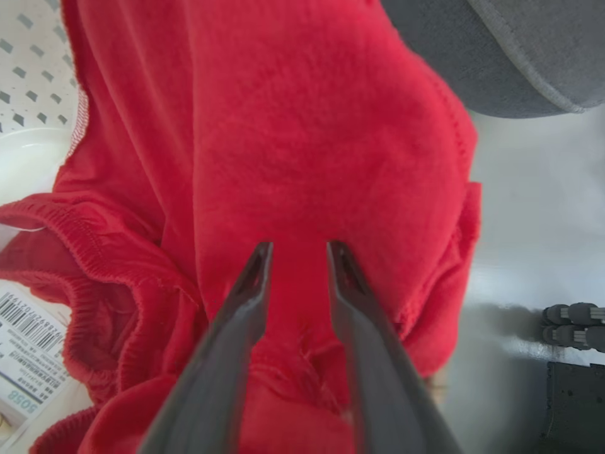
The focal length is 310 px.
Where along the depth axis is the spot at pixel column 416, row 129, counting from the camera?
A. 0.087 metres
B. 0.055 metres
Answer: A.
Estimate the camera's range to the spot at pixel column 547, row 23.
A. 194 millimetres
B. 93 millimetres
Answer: A.
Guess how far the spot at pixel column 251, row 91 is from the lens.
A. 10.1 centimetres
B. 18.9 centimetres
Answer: A.
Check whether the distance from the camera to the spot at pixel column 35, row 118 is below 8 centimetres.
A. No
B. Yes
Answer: A.
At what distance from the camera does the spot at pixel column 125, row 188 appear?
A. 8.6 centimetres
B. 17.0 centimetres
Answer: B.
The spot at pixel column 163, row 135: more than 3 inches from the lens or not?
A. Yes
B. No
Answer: A.
